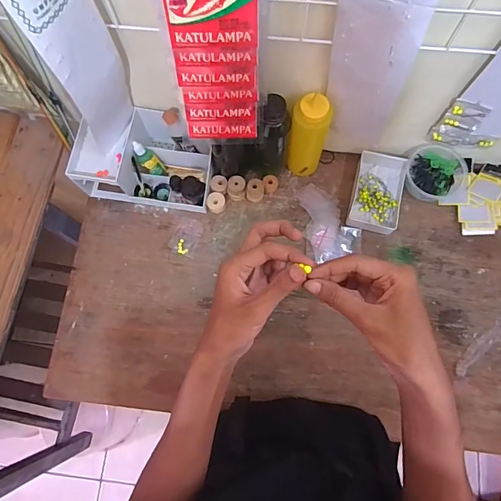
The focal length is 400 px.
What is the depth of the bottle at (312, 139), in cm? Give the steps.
Edge pixels: (315, 92), (301, 176)
Physical size ≈ 14.5 cm
Size in pixels = sqrt((315 - 301)^2 + (176 - 92)^2) = 85 px
Distance = focal length * physical size / size in pixels = 400 * 14.5 / 85 = 68.2 cm
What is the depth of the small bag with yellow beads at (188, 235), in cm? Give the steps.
Edge pixels: (187, 219), (187, 256)
Physical size ≈ 6.7 cm
Size in pixels = 256 - 219 = 37 px
Distance = focal length * physical size / size in pixels = 400 * 6.7 / 37 = 72.4 cm
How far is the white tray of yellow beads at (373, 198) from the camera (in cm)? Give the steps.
Edge pixels: (387, 154), (371, 232)
Physical size ≈ 14.6 cm
Size in pixels = sqrt((387 - 371)^2 + (232 - 154)^2) = 80 px
Distance = focal length * physical size / size in pixels = 400 * 14.6 / 80 = 73.0 cm
